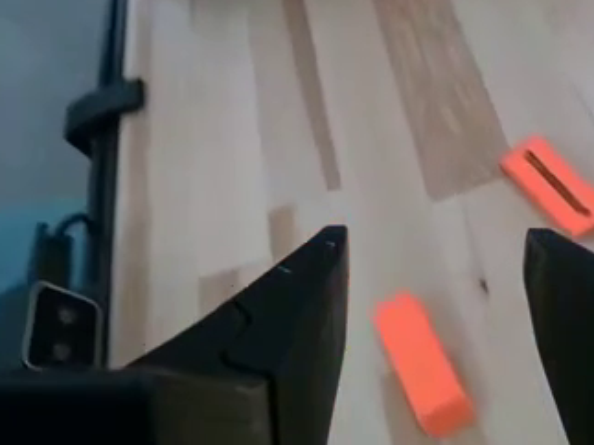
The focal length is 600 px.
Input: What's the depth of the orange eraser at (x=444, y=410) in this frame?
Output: Depth: 24.0 cm.
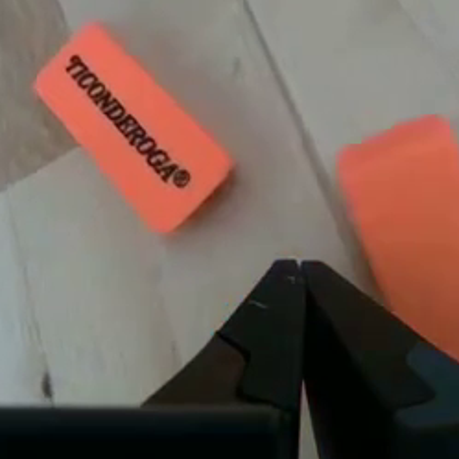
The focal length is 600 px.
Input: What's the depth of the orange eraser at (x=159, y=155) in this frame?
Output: Depth: 12.2 cm.
